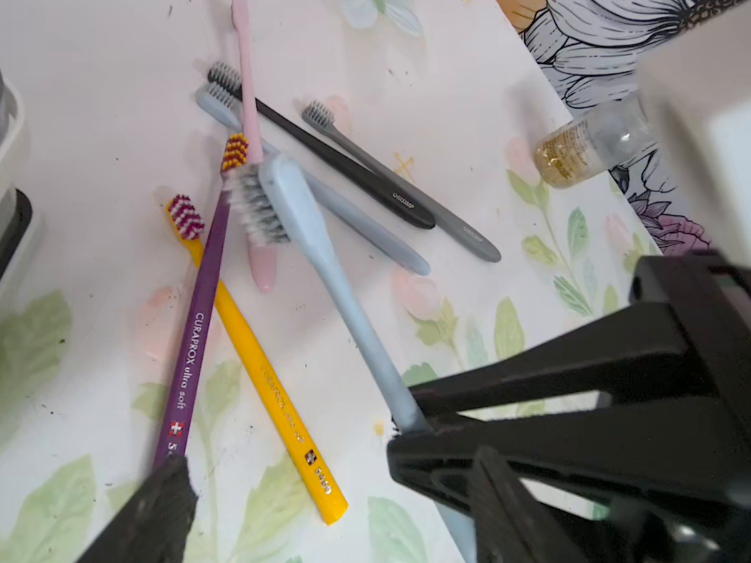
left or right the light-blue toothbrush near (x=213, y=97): left
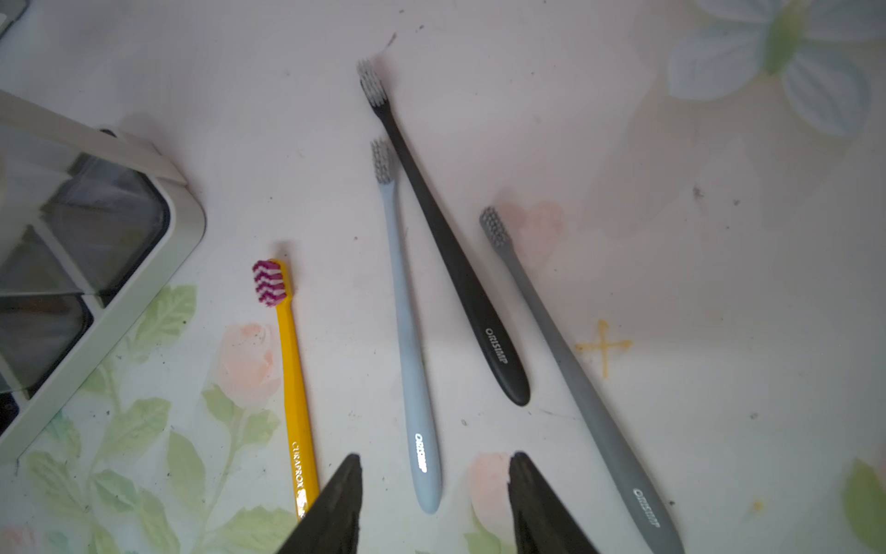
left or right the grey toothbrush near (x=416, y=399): left
